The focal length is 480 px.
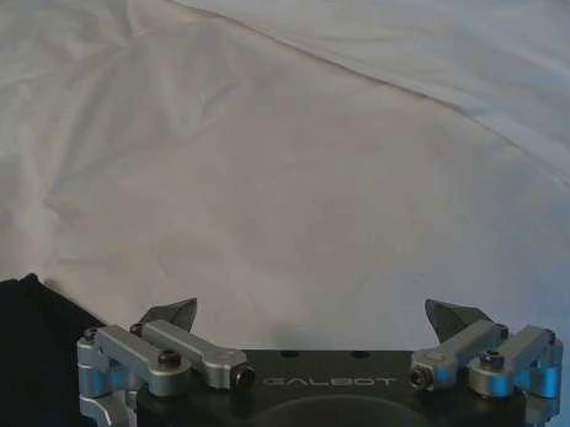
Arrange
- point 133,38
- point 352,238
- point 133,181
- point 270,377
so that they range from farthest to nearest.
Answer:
point 133,38 > point 133,181 > point 352,238 > point 270,377

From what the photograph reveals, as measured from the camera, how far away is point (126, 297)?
0.283m

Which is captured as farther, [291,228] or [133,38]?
[133,38]

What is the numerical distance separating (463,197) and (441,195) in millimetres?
14

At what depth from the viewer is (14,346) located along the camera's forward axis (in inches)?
10.20

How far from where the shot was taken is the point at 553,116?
0.320 m

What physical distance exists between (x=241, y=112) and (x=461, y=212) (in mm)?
198

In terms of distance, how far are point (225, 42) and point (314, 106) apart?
17.0cm

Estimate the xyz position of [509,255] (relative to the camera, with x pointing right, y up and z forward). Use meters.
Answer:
(0.127, -0.024, 0.271)

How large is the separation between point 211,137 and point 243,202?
84 millimetres

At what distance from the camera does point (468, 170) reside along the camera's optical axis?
0.317m

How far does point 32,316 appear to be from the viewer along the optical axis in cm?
27.4

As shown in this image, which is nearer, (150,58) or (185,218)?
(185,218)

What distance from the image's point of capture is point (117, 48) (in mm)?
516

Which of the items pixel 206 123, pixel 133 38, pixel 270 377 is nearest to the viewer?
pixel 270 377

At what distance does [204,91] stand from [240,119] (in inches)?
2.37

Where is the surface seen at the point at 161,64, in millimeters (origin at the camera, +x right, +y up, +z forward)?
(-121, 147, 470)

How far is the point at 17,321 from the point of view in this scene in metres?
0.272

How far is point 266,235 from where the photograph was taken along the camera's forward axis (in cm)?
30.1

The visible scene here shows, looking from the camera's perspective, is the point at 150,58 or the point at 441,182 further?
the point at 150,58

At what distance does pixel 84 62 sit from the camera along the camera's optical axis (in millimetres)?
501

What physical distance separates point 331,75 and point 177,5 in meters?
0.329

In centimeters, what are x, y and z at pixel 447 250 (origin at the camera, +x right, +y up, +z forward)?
(9.4, -2.1, 27.7)
